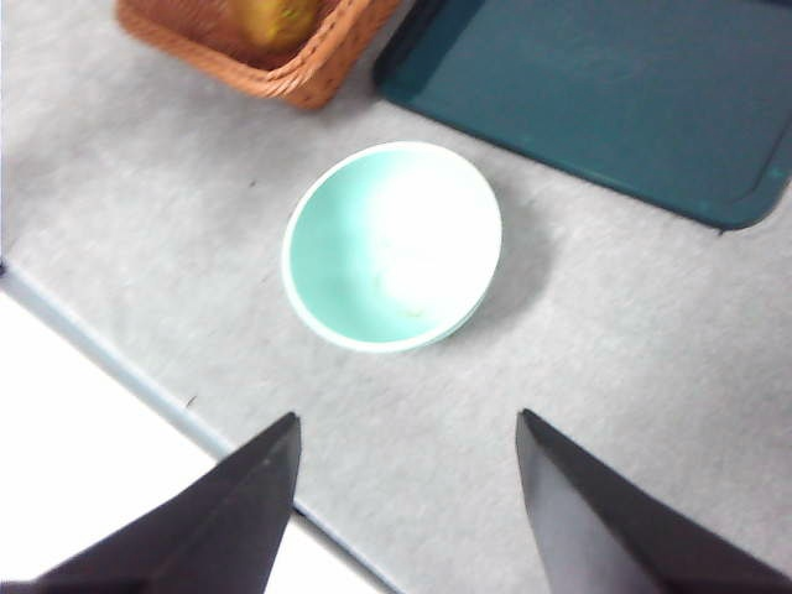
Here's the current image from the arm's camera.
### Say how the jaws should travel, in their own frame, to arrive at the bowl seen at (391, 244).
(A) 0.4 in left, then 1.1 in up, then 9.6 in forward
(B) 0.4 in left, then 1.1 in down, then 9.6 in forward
B

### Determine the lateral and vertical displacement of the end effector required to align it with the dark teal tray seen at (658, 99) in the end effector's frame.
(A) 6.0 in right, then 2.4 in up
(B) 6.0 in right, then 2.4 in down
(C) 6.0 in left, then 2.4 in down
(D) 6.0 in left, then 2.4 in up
A

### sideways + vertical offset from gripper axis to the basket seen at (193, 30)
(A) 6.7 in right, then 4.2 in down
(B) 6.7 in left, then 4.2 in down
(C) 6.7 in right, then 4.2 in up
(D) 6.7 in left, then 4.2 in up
D

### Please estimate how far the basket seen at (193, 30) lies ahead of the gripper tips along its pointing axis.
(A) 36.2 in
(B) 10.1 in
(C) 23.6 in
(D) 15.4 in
D

